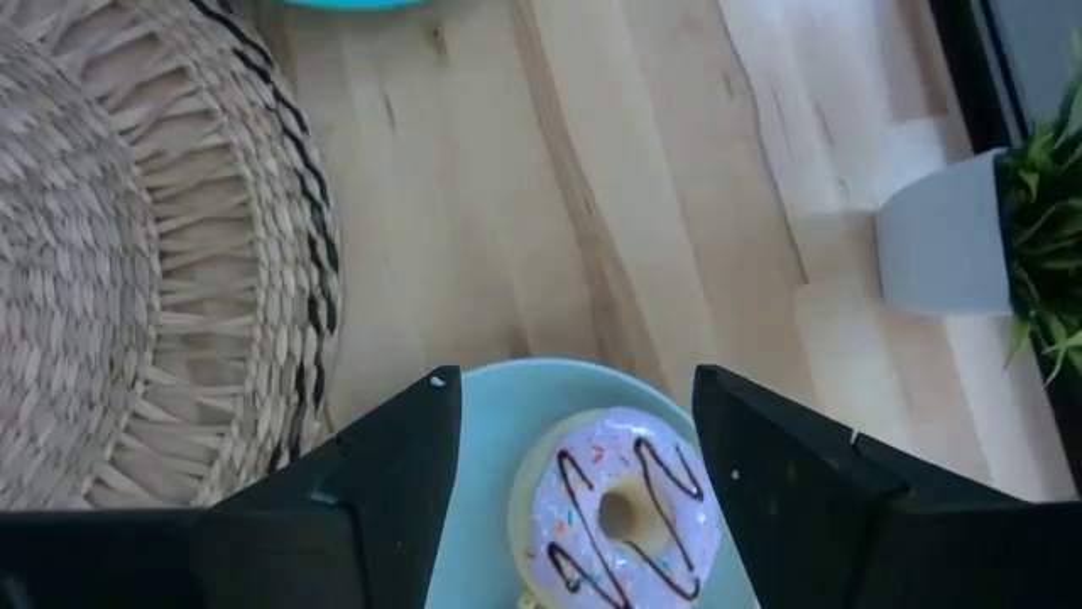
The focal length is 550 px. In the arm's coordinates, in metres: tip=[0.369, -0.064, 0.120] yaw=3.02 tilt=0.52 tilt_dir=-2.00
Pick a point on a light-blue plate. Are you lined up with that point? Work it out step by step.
Light-blue plate: pixel (491, 430)
Going straight down, the gripper lands at: (515, 385)
Offset right in the picture ≈ -0.008 m
Offset up in the picture ≈ -0.018 m
Picture right, in the arm's axes = (cos(yaw), sin(yaw)) = (cos(3.02), sin(3.02)) = (-0.993, 0.121)
Picture up, in the arm's axes = (-sin(yaw), cos(yaw)) = (-0.121, -0.993)
Move = offset right × picture right + offset up × picture up = -0.008 × (-0.993, 0.121) + (-0.018) × (-0.121, -0.993) = (0.010, 0.017) m
Goal = tip + move = (0.369, -0.064) + (0.010, 0.017) = (0.379, -0.047) m
Distance to move = √(0.010² + 0.017²) = 0.01972 m
Lined up (within 0.02 m)? 0.01972 < 0.02, so yes
